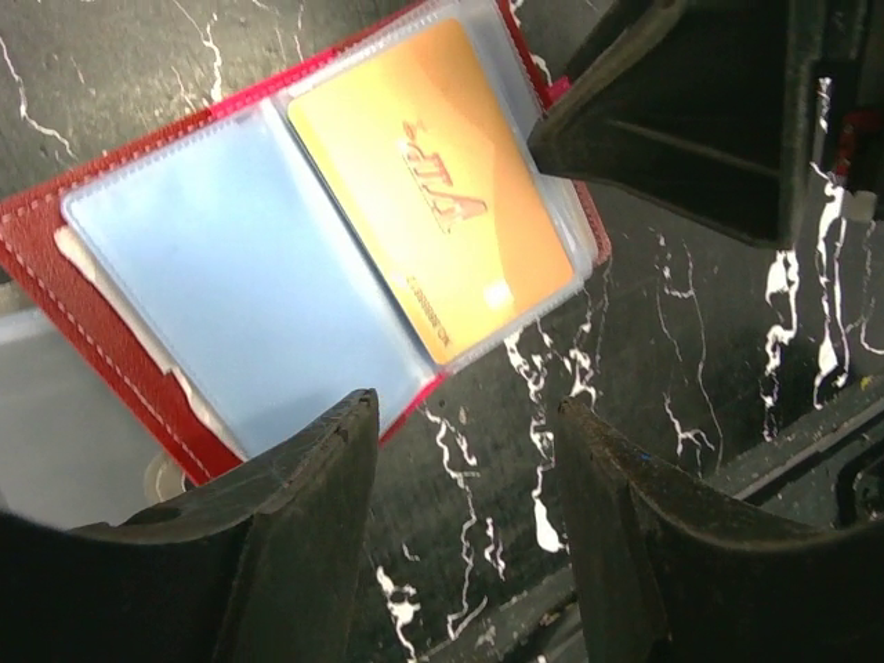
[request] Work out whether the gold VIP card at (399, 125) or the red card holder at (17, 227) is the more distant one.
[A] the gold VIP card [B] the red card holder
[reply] [A] the gold VIP card
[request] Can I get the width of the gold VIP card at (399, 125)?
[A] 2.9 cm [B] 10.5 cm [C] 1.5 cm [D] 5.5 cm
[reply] [D] 5.5 cm
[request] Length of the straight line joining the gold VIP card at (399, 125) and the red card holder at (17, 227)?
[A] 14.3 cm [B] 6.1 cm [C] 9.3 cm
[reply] [C] 9.3 cm
